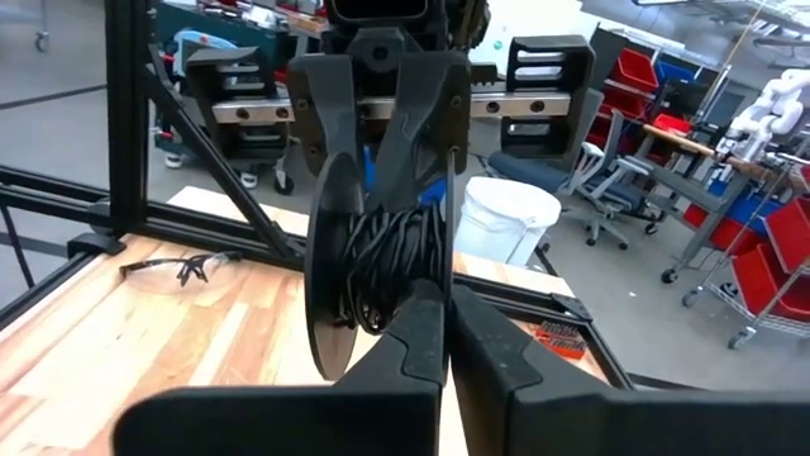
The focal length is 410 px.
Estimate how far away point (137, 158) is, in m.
0.530
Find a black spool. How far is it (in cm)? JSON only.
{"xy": [375, 251], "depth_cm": 11.6}
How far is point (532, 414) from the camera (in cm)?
5.3
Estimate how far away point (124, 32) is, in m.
0.458
